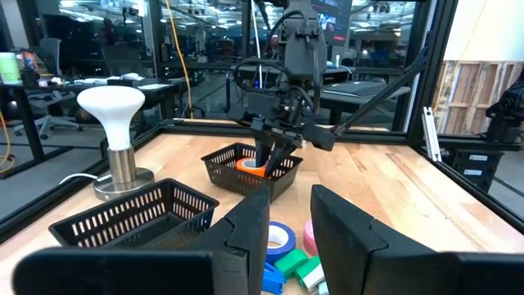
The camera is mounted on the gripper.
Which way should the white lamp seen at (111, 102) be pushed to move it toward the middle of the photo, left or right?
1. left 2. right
2. right

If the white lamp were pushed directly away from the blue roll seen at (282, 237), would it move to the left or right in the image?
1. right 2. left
2. left

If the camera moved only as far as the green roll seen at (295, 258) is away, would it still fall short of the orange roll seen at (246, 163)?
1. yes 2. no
1. yes

